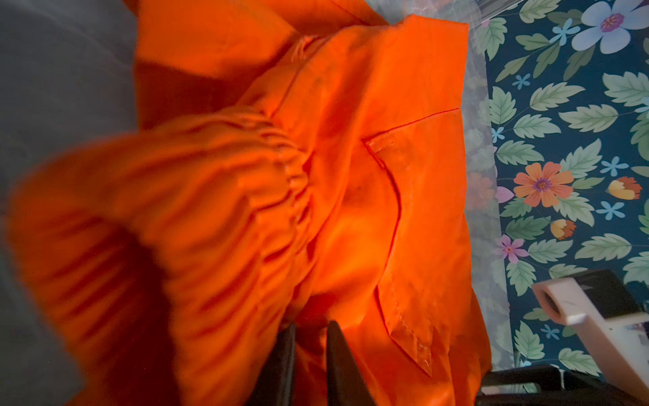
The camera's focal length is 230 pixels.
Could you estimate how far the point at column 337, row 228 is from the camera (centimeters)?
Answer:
I'd say 11.5 centimeters.
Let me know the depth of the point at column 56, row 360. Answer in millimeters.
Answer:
61 millimeters from the camera.
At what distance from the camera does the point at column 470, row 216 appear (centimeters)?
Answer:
About 31.9 centimeters from the camera.
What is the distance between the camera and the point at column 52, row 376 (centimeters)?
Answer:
About 6.0 centimeters from the camera.
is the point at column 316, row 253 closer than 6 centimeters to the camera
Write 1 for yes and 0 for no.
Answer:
0
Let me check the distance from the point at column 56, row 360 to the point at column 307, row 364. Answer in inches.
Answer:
Estimated: 2.9 inches.
